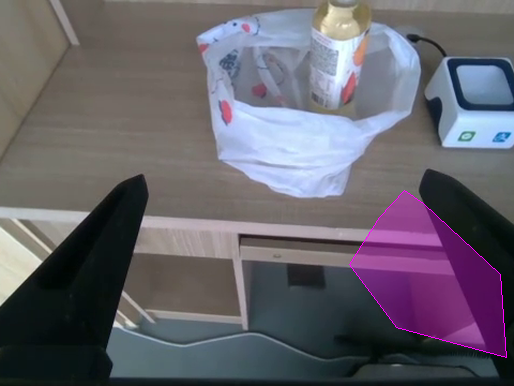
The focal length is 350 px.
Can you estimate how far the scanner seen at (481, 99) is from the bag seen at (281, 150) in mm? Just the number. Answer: 269
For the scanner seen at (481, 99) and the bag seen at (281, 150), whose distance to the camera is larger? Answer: scanner
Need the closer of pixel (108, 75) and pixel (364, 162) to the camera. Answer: pixel (364, 162)
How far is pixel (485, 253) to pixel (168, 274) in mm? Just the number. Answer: 960
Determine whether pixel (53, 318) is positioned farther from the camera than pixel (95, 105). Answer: Nope.
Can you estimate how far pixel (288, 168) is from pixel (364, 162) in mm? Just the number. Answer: 119
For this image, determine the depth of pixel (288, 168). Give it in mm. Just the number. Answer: 401
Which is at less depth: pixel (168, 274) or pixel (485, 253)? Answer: pixel (485, 253)
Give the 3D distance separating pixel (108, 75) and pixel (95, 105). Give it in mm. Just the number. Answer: 68
